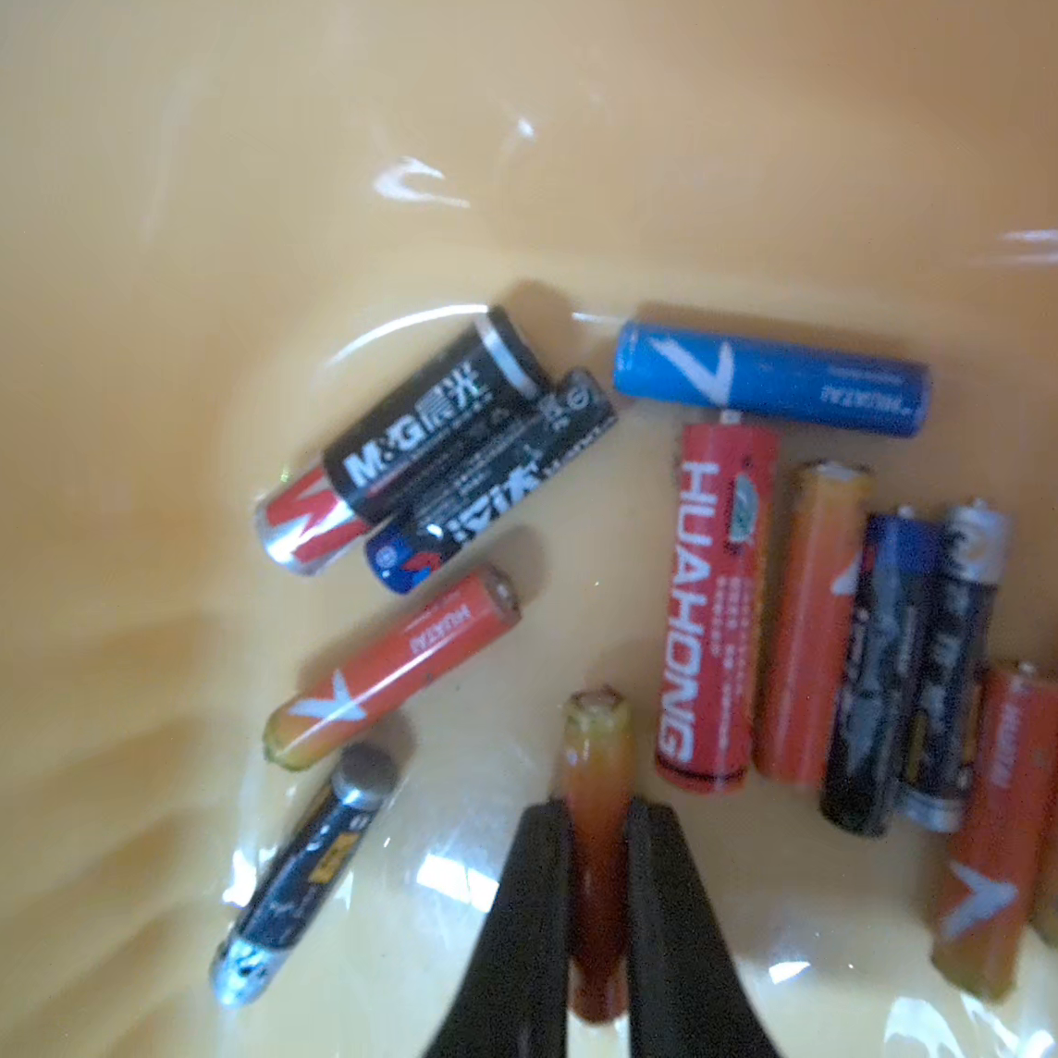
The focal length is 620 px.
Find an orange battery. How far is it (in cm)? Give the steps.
Location: (330, 713)
Edge pixels: (267, 757), (511, 586)
Apparent size = sqrt((511 - 267)**2 + (757 - 586)**2) = 298 px
True size ~ 4.7 cm
Depth = focal length * true size / apparent size = 620 * 4.7 / 298 = 9.8 cm
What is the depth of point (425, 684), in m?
0.097
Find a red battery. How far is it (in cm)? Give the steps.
Location: (805, 670)
Edge pixels: (786, 783), (839, 463)
Apparent size = sqrt((839 - 786)**2 + (783 - 463)**2) = 324 px
True size ~ 4.4 cm
Depth = focal length * true size / apparent size = 620 * 4.4 / 324 = 8.4 cm
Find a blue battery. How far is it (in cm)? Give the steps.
Location: (675, 366)
Edge pixels: (616, 356), (928, 402)
Apparent size = sqrt((928 - 616)**2 + (402 - 356)**2) = 315 px
True size ~ 4.3 cm
Depth = focal length * true size / apparent size = 620 * 4.3 / 315 = 8.5 cm
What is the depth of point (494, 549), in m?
0.102
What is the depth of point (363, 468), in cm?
8.8
